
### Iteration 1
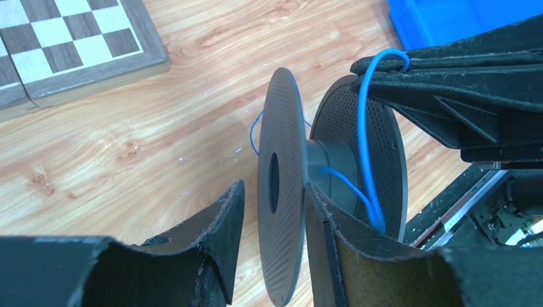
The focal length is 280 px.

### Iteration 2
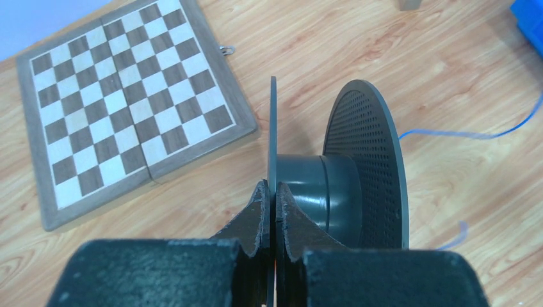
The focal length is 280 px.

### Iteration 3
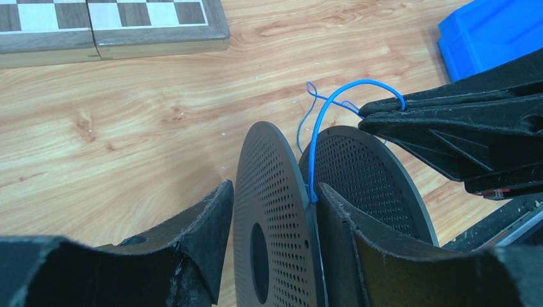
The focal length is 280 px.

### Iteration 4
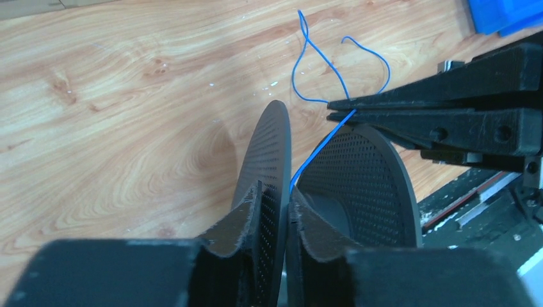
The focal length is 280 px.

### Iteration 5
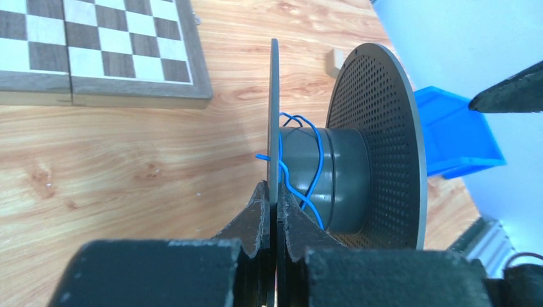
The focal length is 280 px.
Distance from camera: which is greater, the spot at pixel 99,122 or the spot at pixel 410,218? The spot at pixel 99,122
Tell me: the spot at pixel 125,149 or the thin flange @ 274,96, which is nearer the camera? The thin flange @ 274,96
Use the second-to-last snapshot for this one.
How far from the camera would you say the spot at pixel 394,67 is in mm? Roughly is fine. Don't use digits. Three hundred sixty-one millimetres
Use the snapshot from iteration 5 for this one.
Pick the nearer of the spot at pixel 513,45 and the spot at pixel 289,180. The spot at pixel 289,180
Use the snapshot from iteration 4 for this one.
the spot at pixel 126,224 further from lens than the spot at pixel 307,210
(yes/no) Yes
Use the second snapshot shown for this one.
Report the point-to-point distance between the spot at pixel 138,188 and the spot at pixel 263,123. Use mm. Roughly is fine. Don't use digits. One hundred seventy-five millimetres
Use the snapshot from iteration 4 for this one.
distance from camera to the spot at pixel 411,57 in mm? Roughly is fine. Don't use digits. Three hundred sixty-nine millimetres
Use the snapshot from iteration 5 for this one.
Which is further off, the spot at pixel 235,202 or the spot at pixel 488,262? The spot at pixel 488,262
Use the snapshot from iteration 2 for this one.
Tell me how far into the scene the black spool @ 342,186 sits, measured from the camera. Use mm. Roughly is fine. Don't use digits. One hundred eighty-eight millimetres
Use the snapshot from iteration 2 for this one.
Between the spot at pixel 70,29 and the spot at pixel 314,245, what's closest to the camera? The spot at pixel 314,245
